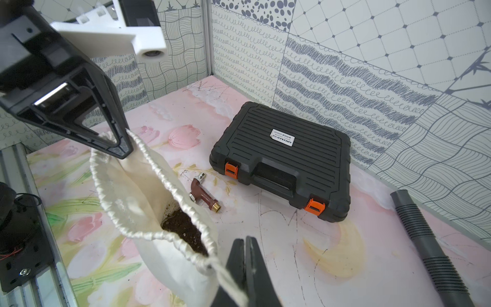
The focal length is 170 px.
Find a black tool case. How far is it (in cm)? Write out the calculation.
Location: (280, 152)
Endpoints: (226, 128), (349, 183)
Size in the image = √((349 − 226)² + (183 − 128)²) = 135 px
True size ≈ 35.8 cm
Depth = focal length × true size ÷ size in the image = 170 × 35.8 ÷ 135 = 45.1 cm
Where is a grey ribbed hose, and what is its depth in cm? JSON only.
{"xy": [435, 258], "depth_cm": 37.9}
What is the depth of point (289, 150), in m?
0.487
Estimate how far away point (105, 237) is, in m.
0.383
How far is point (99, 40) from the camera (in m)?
0.169
